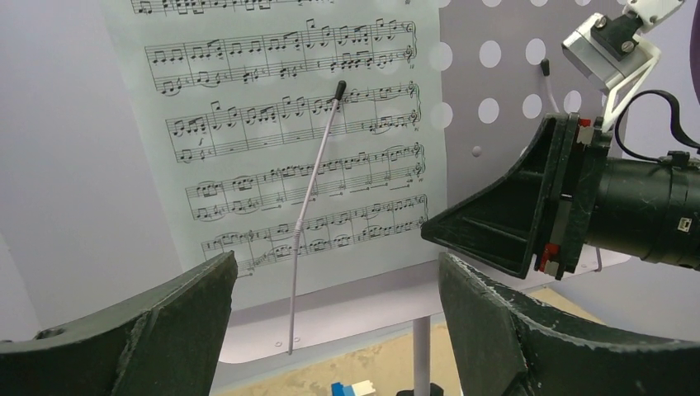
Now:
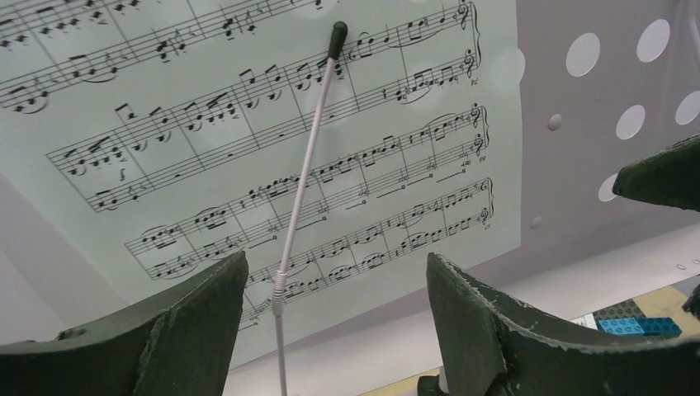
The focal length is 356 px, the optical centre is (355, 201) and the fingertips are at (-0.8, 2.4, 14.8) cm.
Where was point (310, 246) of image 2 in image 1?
[301, 218]
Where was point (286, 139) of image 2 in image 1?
[300, 141]
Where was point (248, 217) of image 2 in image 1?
[266, 187]
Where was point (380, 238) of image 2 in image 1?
[349, 223]
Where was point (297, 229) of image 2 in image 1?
[295, 204]
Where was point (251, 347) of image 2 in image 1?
[253, 294]
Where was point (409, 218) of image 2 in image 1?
[369, 212]
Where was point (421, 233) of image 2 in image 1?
[377, 226]
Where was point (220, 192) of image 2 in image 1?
[253, 167]
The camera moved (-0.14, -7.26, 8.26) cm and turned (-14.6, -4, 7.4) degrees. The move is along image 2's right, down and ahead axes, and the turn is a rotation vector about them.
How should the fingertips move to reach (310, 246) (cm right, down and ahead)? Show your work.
In image 1: (301, 218)
Lens distortion: small
Corrected for the turn = (301, 218) rotated by (14.6, 4, -7.4) degrees = (322, 132)
Shift in y = 132 − 246 = -114 px
Pixels from centre = 132 − 201 = -69 px
Depth = (focal length × move down − pixels from centre × move ahead) / shift = (356 × (-7.26) − (-69) × 8.26) / (-114) = (-2584.56 − (-569.94)) / (-114) = -2014.62 / (-114) = 17.7 cm
Right of the camera = (x − centre x) × depth / focal length = (310 − 355) × 17.7 / 356 = -2.2 cm
Down from the camera = (y − centre y) × depth / focal length = (246 − 201) × 17.7 / 356 = 2.2 cm
From the fingertips = (right, down, depth) − fingertips = (-2.2, 2.2, 17.7) − (-0.8, 2.4, 14.8) = (-1.4, -0.2, 2.9) cm
Between the fingers? no
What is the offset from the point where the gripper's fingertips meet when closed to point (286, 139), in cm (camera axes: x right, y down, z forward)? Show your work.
In image 1: (300, 141)
Lens distortion: small
Corrected for the turn = (300, 141) rotated by (14.6, 4, -7.4) degrees = (308, 49)
Shift in y = 49 − 139 = -90 px
Pixels from centre = 49 − 201 = -152 px
Depth = (focal length × move down − pixels from centre × move ahead) / shift = (356 × (-7.26) − (-152) × 8.26) / (-90) = (-2584.56 − (-1255.52)) / (-90) = -1329.04 / (-90) = 14.8 cm
Right of the camera = (x − centre x) × depth / focal length = (286 − 355) × 14.8 / 356 = -2.9 cm
Down from the camera = (y − centre y) × depth / focal length = (139 − 201) × 14.8 / 356 = -2.6 cm
From the fingertips = (right, down, depth) − fingertips = (-2.9, -2.6, 14.8) − (-0.8, 2.4, 14.8) = (-2.1, -5.0, 0.0) cm
Between the fingers? no
